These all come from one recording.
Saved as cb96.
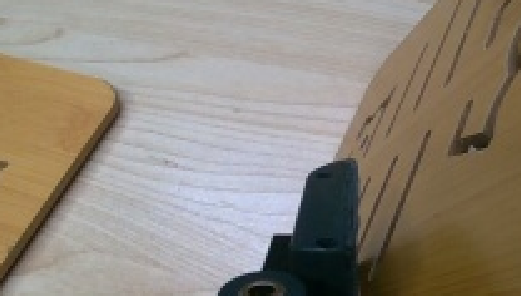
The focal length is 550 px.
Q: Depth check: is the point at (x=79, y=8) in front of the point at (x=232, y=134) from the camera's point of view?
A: No.
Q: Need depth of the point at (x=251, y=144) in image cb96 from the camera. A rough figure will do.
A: 22cm.
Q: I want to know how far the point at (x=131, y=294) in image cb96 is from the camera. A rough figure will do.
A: 19cm.
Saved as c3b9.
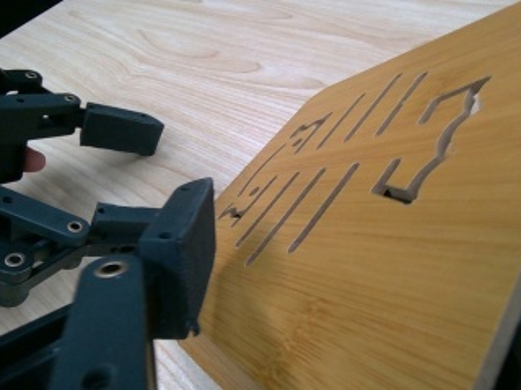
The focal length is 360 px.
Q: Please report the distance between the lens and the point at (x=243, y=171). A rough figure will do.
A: 19cm.
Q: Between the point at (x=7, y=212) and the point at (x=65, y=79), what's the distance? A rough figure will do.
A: 21cm.
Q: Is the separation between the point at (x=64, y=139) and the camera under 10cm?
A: No.
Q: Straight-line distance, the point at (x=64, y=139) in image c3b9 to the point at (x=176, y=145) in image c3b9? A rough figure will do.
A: 9cm.
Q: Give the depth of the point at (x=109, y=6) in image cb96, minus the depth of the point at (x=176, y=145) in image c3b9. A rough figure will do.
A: 7cm.
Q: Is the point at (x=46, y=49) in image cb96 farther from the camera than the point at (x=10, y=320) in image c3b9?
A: Yes.
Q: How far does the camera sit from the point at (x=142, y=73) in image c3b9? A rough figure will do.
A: 27cm.
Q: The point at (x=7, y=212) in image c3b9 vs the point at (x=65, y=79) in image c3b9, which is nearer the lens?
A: The point at (x=7, y=212) in image c3b9.
